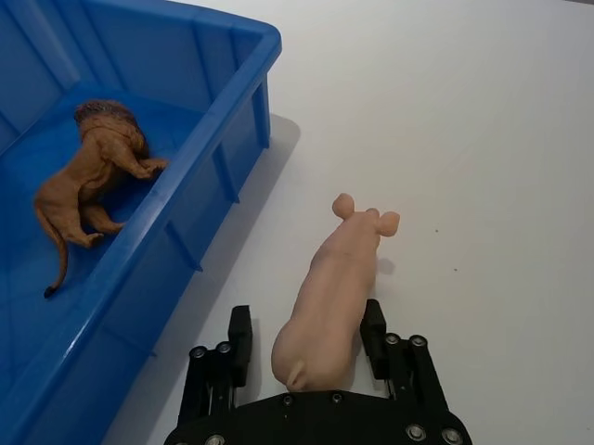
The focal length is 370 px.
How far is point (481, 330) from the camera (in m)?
0.183
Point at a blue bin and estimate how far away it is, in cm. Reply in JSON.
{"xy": [233, 26], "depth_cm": 19.8}
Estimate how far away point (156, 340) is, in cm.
18.0
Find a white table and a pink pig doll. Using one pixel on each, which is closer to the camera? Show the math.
White table: pixel (483, 139), depth ≈ 25.1 cm
Pink pig doll: pixel (329, 288), depth ≈ 14.0 cm
Depths: 14.0 < 25.1
Answer: pink pig doll
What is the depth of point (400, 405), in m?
0.109
